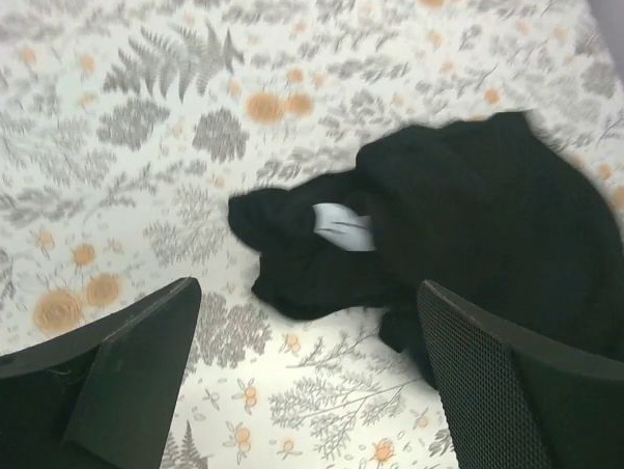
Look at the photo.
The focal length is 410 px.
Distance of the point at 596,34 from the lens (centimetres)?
It's 58.2 centimetres away.
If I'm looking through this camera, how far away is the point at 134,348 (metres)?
0.097 metres from the camera.
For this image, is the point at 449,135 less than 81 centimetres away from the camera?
yes
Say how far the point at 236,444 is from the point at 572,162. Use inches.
Somewhere around 19.9 inches.
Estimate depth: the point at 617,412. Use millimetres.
52 millimetres from the camera.
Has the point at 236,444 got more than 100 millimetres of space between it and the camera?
yes
